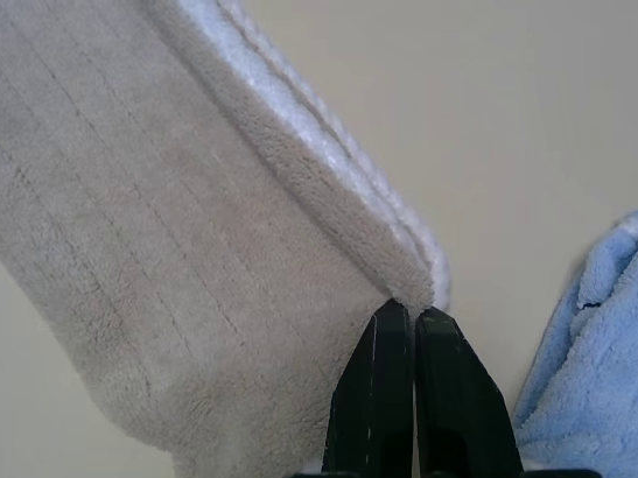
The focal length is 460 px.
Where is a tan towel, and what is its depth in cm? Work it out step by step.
Pixel: (204, 238)
Endpoints: (53, 330), (322, 102)
Size in pixels = sqrt((322 - 53)**2 + (330 - 102)**2) = 353 px
Actual size ~ 12.1 cm
Distance from the camera = focal length * actual size / size in pixels = 460 * 12.1 / 353 = 15.8 cm
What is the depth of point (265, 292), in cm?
14.9
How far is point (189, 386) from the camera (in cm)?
13.4
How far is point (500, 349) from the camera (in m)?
0.188
